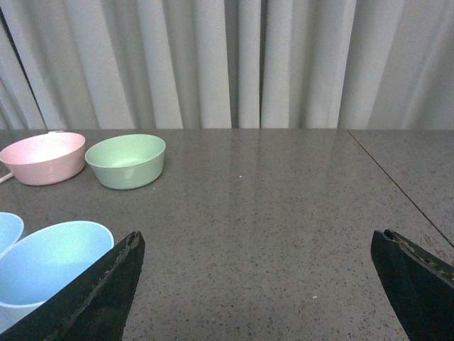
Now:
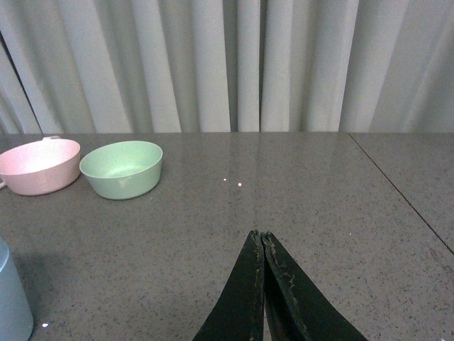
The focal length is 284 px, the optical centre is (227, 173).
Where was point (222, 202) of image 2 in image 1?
[223, 193]
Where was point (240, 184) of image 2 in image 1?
[240, 176]
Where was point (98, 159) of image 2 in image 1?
[104, 150]
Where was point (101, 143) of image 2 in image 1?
[105, 136]
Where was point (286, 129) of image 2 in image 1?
[286, 126]
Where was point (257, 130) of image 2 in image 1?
[257, 126]
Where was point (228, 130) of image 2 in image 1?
[228, 126]
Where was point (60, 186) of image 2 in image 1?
[66, 176]
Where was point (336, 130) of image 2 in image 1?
[335, 127]
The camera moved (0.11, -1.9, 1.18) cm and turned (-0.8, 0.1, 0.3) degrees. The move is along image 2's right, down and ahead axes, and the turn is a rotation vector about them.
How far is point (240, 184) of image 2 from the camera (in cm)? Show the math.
Match in image 1: (240, 176)
Lens distortion: small
With the camera's turn undone = (240, 176) rotated by (0.8, -0.1, -0.3) degrees = (240, 172)
Parallax in y = 172 - 184 = -12 px
Pixels from centre = 172 - 173 = -1 px
Depth = (focal length * move down - pixels from centre * move ahead) / parallax = (284 * (-1.9) - (-1) * 1.18) / (-12) = (-539.6 - (-1.18)) / (-12) = -538.42 / (-12) = 44.9 cm
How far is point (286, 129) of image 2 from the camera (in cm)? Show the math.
Match in image 1: (286, 126)
Lens distortion: small
With the camera's turn undone = (286, 126) rotated by (0.8, -0.1, -0.3) degrees = (285, 122)
Parallax in y = 122 - 129 = -7 px, too small to triangulate
Estimated depth ≈ 63.1 cm
